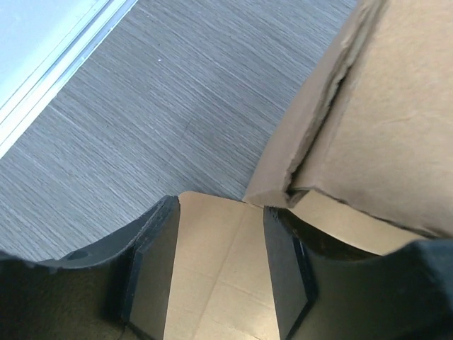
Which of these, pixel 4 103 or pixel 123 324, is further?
pixel 4 103

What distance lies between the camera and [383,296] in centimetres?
4.6

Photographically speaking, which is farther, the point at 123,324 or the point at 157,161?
the point at 157,161

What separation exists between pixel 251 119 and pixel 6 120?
242 mm

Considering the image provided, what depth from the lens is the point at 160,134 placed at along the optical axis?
243 millimetres

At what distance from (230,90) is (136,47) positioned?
95 mm

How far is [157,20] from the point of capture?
0.26 metres

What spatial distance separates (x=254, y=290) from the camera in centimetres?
22.6

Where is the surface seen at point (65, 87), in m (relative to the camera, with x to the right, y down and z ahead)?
(-0.146, -0.076, 0.249)

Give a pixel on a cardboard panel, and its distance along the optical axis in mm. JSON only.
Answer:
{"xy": [219, 283], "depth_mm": 227}

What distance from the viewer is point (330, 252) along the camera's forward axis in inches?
3.00

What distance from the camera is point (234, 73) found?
0.25m

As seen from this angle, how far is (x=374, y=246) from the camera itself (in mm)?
229

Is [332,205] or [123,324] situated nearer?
[123,324]

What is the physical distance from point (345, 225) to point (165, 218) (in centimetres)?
17.2

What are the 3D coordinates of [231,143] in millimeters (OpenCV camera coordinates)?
(4, -24, 242)

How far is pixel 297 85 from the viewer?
248mm

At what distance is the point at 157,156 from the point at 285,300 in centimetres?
17.4
